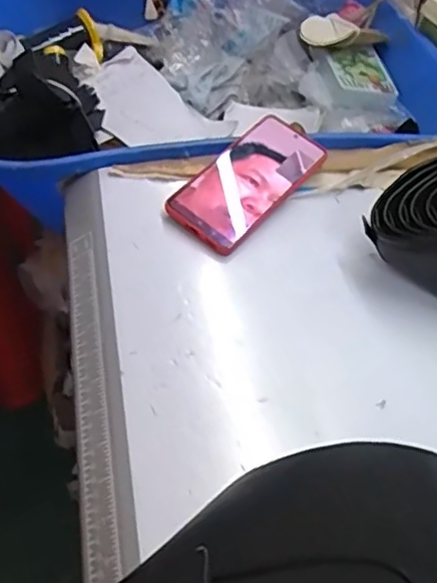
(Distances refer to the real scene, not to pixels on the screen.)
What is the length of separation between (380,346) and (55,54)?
626 millimetres

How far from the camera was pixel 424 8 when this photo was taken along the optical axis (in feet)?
2.81

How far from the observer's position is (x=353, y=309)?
1.868 feet

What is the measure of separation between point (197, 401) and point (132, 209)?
0.661 ft

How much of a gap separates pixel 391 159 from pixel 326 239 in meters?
0.13

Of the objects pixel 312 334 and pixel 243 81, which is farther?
pixel 243 81

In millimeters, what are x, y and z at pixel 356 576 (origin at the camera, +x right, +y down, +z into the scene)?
(52, 107, 257)

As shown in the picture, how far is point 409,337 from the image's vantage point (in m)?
0.55

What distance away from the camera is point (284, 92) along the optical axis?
910 mm

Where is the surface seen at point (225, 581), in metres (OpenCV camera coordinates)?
(0.003, 0.114, 0.271)

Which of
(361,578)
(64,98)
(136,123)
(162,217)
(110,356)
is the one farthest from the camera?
(136,123)

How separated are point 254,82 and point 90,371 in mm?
569

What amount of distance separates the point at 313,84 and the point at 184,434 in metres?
0.58

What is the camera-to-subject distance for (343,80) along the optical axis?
86.8 centimetres

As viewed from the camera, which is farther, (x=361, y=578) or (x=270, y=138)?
(x=270, y=138)

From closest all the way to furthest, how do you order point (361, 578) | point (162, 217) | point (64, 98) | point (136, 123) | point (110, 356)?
point (361, 578) → point (110, 356) → point (162, 217) → point (64, 98) → point (136, 123)

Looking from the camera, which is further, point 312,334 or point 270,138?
point 270,138

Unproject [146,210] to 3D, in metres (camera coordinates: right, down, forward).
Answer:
(-0.067, -0.077, 0.601)

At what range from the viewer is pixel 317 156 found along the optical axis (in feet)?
2.12

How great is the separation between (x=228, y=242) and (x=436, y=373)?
0.21m

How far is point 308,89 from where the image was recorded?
88.5 cm

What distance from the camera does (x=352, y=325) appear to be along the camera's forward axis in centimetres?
55.9

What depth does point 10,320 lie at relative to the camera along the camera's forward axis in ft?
3.83
